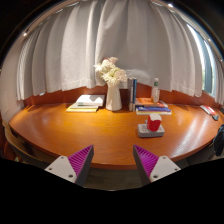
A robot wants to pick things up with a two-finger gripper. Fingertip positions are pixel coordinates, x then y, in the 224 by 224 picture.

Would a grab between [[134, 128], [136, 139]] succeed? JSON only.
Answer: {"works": false, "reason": "slips"}

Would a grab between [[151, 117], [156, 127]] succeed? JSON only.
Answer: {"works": true}

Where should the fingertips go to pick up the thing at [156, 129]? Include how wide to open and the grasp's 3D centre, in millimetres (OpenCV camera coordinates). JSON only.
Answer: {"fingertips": [[145, 119], [162, 122]], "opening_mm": 88, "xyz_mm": [199, 44, 382]}

